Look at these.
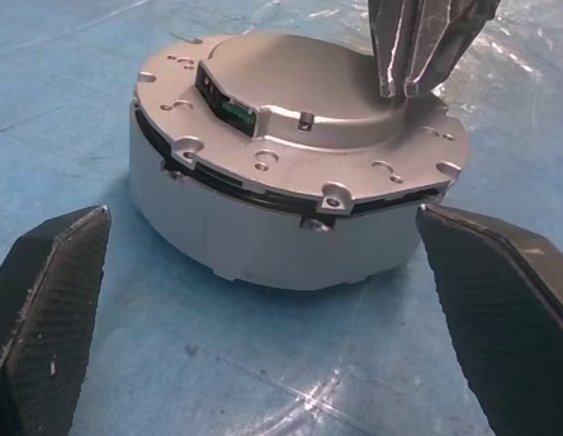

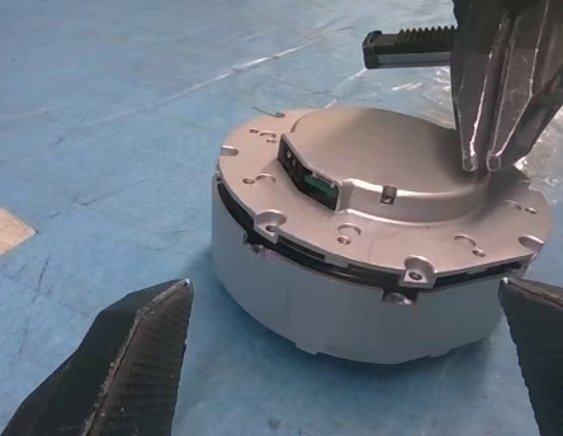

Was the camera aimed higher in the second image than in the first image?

Yes

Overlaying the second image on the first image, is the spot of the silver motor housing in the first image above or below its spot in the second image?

Above

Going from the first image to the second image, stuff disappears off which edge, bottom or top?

Bottom

